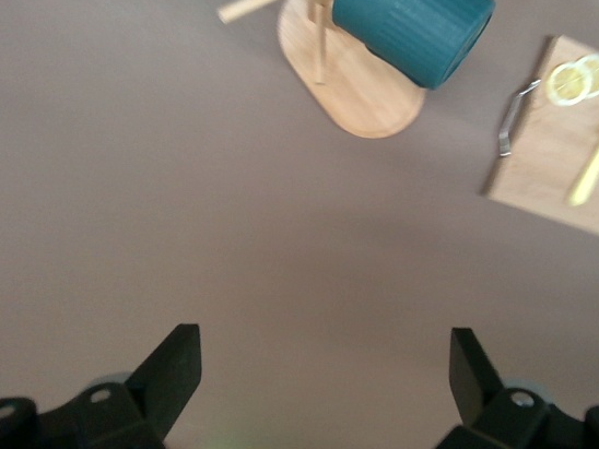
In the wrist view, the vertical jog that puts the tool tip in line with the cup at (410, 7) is 17.7 centimeters up.
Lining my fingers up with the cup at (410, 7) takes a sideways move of 4.9 centimeters to the right.
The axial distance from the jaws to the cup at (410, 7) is 14.1 centimeters.
